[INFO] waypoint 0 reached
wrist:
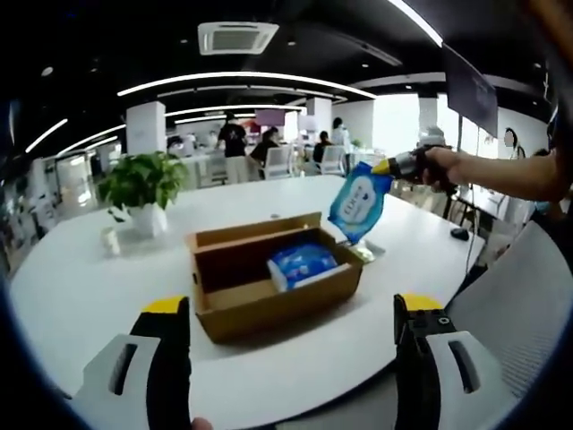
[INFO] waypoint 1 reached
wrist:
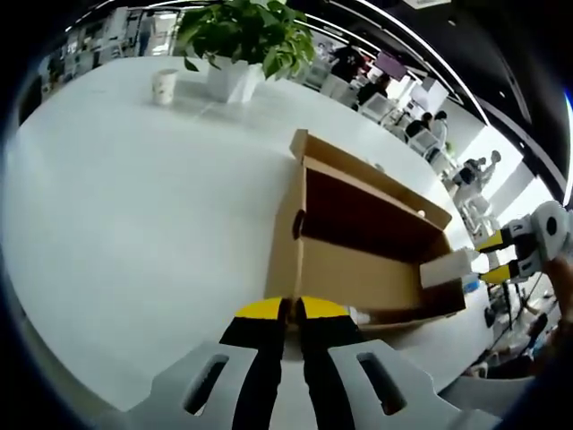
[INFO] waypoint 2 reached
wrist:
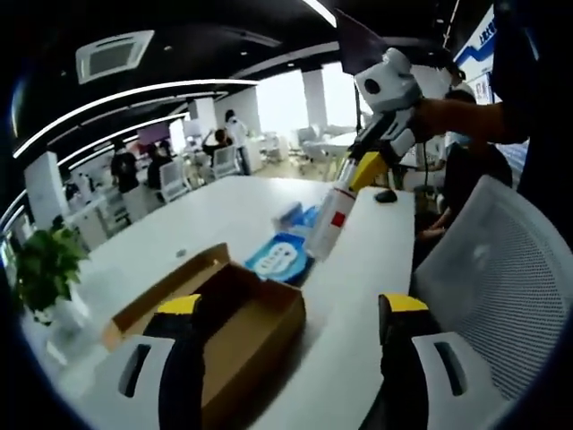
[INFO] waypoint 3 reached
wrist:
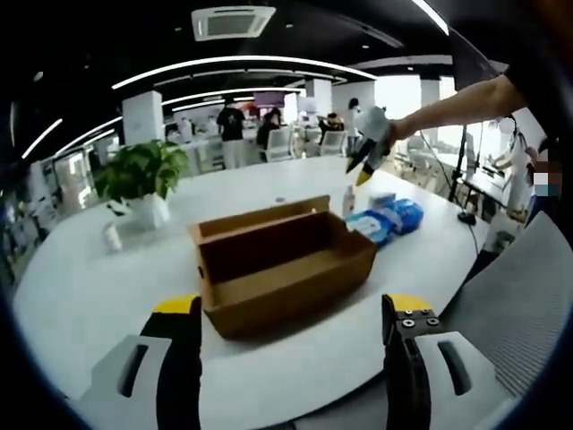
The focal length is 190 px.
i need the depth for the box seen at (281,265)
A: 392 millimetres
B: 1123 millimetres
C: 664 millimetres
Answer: A: 392 millimetres
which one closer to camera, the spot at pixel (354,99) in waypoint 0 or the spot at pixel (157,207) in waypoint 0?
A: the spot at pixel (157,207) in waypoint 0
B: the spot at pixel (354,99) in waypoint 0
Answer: A: the spot at pixel (157,207) in waypoint 0
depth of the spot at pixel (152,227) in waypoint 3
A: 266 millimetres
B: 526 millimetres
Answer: B: 526 millimetres
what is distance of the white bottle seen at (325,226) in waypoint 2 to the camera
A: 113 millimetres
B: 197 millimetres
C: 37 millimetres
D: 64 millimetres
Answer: B: 197 millimetres
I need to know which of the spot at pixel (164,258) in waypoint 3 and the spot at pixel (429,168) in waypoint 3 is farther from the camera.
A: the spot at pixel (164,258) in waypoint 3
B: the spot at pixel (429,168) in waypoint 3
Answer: B: the spot at pixel (429,168) in waypoint 3
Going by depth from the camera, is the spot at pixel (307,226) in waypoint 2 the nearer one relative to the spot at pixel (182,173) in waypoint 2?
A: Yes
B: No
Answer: A: Yes
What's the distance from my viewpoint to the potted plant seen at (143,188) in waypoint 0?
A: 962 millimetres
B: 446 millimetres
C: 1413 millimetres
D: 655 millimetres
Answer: B: 446 millimetres
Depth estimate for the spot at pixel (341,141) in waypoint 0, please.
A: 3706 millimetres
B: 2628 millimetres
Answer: A: 3706 millimetres
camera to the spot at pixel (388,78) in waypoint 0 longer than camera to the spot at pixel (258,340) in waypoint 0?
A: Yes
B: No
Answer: A: Yes
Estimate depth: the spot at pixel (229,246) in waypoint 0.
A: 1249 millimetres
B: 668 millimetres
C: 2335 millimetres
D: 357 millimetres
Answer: D: 357 millimetres
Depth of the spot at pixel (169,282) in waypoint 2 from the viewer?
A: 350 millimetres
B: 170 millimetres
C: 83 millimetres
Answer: A: 350 millimetres
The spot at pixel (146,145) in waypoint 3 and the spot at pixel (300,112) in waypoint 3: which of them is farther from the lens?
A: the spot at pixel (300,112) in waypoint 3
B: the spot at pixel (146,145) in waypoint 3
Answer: A: the spot at pixel (300,112) in waypoint 3
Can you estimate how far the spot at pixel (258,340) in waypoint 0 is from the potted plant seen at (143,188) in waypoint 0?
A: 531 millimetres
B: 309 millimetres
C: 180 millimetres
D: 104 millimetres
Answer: A: 531 millimetres
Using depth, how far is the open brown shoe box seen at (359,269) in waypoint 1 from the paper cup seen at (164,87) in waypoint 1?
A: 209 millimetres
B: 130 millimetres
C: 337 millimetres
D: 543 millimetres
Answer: D: 543 millimetres
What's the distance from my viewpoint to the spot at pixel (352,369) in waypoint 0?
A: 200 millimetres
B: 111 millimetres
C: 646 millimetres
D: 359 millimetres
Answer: A: 200 millimetres
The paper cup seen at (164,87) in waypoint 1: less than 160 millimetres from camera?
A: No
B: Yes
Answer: A: No
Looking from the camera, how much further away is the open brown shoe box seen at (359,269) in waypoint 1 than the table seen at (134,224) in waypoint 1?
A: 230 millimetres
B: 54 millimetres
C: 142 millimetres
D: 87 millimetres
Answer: D: 87 millimetres
